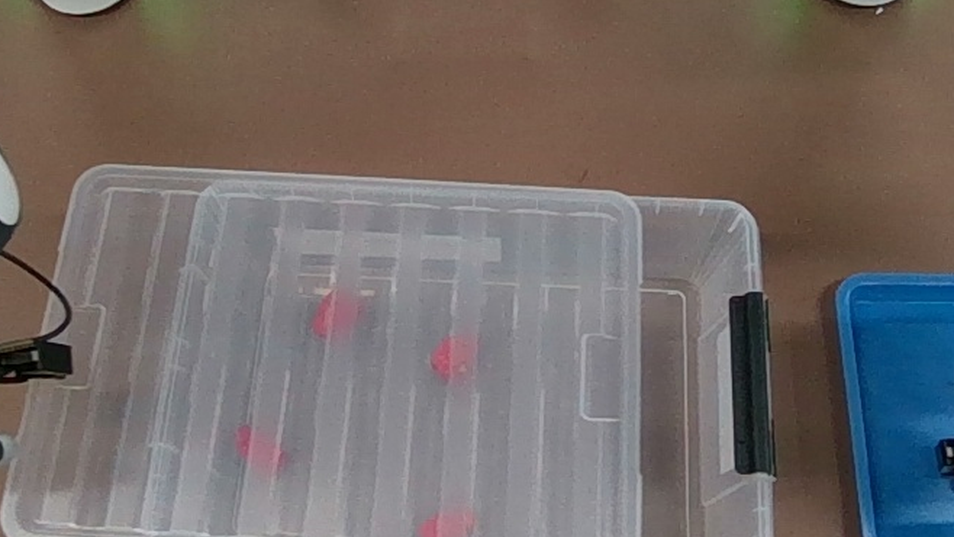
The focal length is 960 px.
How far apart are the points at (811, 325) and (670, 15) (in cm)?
46.4
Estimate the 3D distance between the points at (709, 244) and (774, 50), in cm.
30.5
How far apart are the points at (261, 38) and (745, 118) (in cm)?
64.9
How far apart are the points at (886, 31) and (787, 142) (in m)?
0.227
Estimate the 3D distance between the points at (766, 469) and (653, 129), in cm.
50.6
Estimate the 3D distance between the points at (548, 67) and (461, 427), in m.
0.560
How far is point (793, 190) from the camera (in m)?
1.188
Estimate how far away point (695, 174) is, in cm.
120.5
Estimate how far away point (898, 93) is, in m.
1.235
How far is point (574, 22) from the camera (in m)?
1.284
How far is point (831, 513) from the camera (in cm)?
105.1
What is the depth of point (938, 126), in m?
1.218
